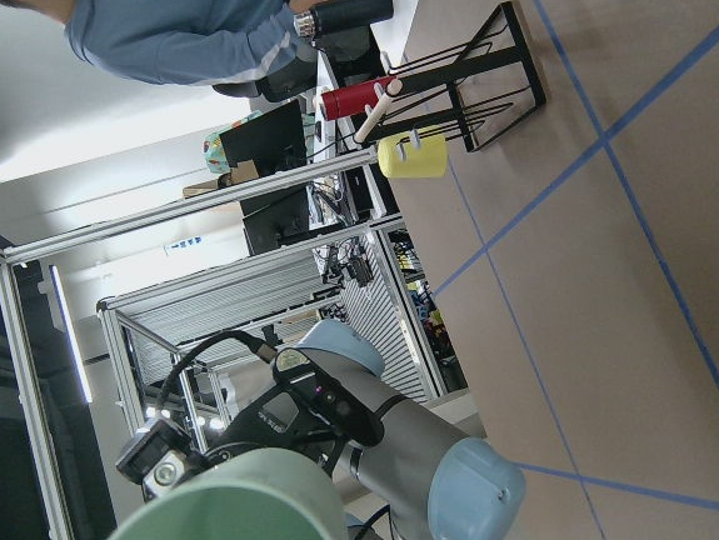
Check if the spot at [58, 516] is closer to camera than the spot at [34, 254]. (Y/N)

Y

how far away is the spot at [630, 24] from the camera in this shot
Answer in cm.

52.5

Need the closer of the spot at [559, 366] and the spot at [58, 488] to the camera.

spot at [559, 366]

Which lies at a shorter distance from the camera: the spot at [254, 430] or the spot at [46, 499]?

spot at [254, 430]

